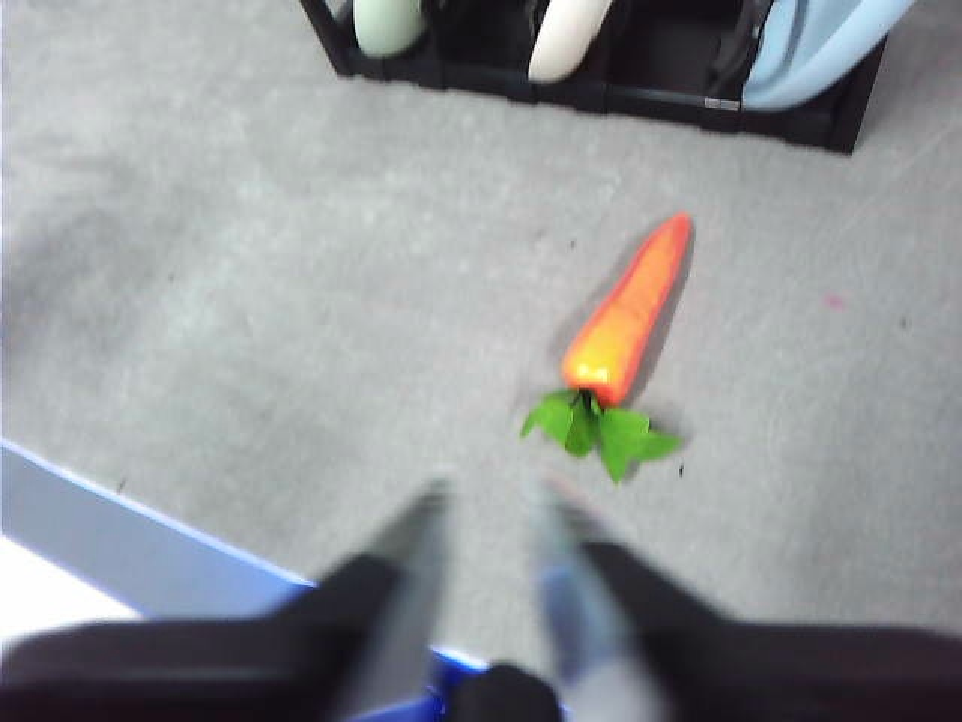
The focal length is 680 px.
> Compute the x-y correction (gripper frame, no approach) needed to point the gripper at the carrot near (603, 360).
right 6.0 centimetres; down 6.0 centimetres
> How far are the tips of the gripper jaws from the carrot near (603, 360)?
24.0 centimetres
